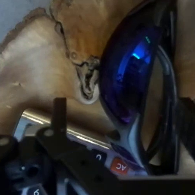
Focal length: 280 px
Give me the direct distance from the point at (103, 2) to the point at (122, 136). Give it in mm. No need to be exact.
80
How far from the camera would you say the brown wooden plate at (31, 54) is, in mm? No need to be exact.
188
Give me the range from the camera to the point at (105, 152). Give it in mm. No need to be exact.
227
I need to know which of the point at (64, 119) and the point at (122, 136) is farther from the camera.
point at (122, 136)
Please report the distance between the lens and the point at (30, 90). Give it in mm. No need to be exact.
214
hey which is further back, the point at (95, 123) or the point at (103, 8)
point at (95, 123)
